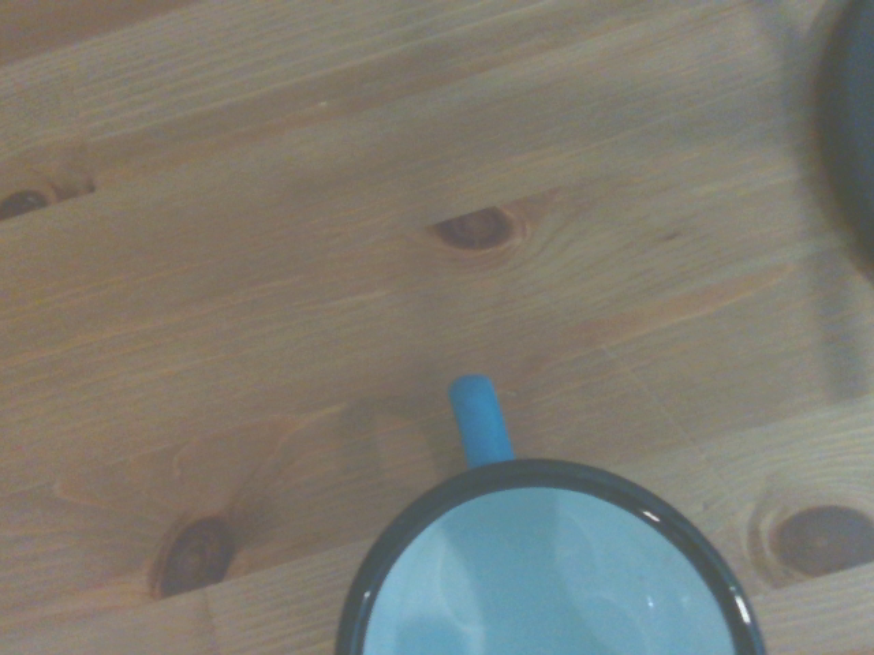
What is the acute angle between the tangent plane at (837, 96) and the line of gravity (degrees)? About 42°.
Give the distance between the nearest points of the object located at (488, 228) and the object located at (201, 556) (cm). About 11.5 centimeters.
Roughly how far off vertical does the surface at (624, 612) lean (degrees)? About 82°.
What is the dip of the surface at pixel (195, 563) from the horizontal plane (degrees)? About 1°.
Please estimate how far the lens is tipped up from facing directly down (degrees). About 12°.
